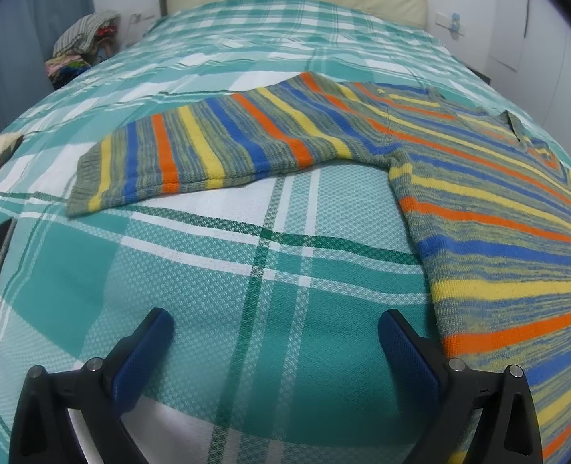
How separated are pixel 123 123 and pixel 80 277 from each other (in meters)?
0.182

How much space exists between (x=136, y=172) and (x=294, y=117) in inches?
5.04

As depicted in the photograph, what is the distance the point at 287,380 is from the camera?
8.0 centimetres

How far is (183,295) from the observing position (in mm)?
100

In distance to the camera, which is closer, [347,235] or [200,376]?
[200,376]

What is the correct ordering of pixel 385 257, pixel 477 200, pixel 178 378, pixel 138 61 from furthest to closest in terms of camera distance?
pixel 138 61 > pixel 477 200 > pixel 385 257 > pixel 178 378

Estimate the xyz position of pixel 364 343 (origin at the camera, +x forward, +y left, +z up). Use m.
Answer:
(0.090, -0.033, -0.045)

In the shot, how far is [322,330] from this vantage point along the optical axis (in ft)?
0.309

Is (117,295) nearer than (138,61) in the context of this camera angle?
Yes

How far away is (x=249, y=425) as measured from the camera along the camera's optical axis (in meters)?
0.068

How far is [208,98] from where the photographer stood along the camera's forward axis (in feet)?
0.727

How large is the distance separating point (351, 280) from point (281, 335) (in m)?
0.040

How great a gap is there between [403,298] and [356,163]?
3.91 inches

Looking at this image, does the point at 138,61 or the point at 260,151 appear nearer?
the point at 260,151

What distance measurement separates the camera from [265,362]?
3.33 inches

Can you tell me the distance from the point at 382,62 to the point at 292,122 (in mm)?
341

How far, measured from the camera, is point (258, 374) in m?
0.081

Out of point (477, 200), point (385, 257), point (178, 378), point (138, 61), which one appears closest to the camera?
point (178, 378)

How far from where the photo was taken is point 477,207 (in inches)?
5.37

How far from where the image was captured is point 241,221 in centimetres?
12.8

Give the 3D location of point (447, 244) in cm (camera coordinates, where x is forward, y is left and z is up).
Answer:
(11.3, -8.7, -0.6)

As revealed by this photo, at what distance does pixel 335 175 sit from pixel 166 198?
4.21 inches

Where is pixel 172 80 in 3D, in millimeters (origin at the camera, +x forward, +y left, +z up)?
(282, 160, 222)
